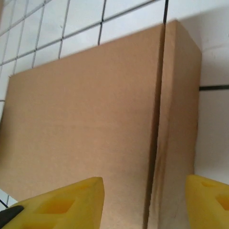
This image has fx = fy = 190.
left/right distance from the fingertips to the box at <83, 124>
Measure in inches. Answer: About 1.9 in left.
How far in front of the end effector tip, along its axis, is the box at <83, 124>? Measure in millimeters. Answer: 66 mm from the fingertips.
